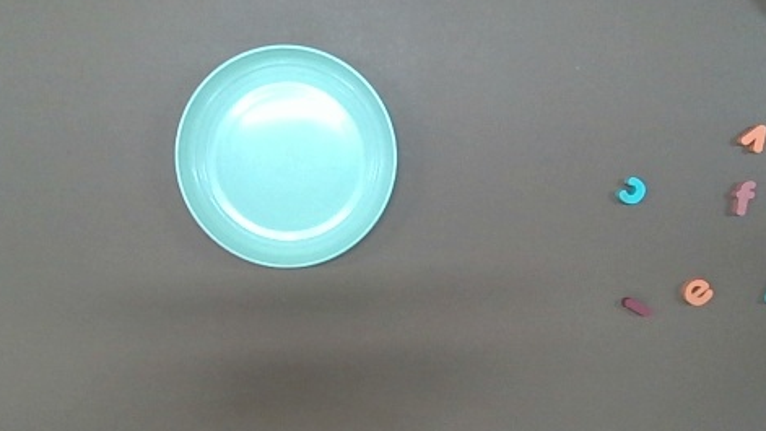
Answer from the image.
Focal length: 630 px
Side to side, the width of the green plate is about twenty centimetres.
From the viewpoint of this photo, the green plate is fifty-eight centimetres away.
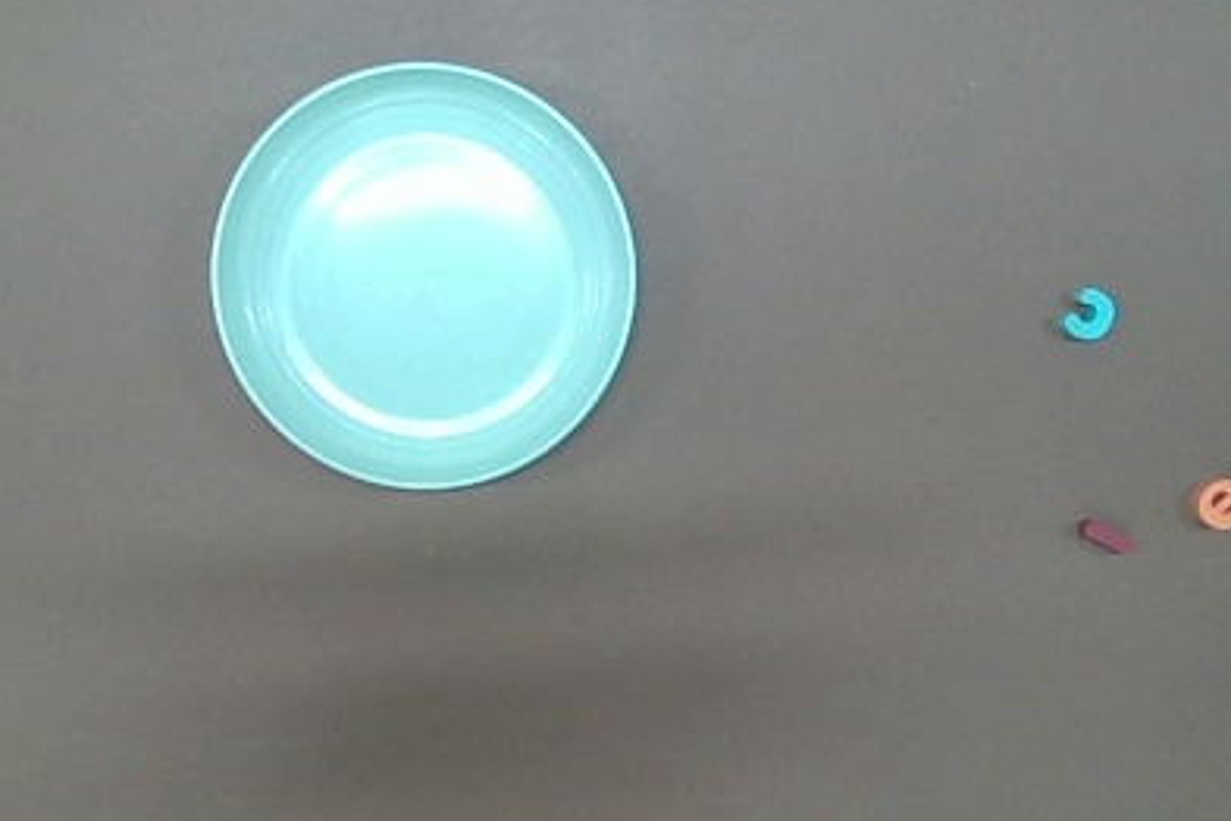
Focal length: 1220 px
From the viewpoint of this photo, the green plate is fifty-eight centimetres away.
